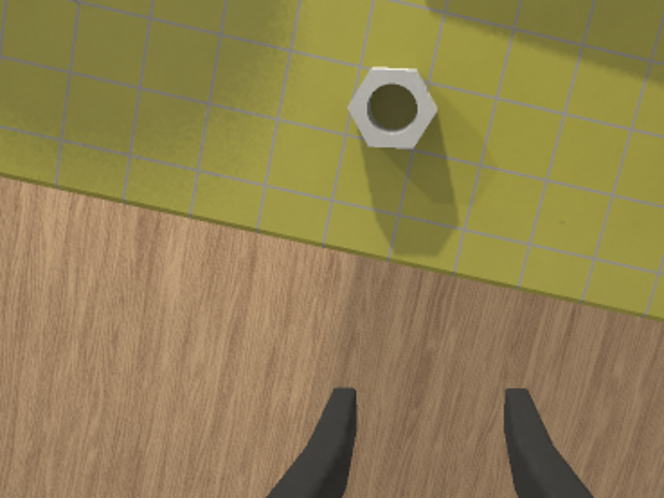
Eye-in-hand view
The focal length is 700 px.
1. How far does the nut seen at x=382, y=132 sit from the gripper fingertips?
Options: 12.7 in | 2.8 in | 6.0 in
2.8 in
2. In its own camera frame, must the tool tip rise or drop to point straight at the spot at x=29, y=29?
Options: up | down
up
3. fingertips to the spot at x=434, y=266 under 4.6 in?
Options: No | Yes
Yes
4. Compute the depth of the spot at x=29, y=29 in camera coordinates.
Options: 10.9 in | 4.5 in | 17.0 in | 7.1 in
7.1 in
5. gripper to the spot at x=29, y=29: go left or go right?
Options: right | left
left
